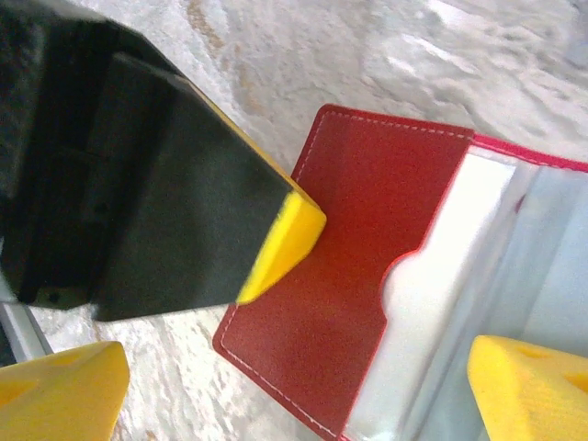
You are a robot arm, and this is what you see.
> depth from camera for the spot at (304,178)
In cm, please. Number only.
14.2
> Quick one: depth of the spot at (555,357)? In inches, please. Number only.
3.0
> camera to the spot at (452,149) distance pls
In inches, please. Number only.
4.6
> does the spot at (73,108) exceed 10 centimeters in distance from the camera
no
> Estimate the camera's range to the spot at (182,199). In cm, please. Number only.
7.9
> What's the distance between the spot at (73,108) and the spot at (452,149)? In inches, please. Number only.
4.2
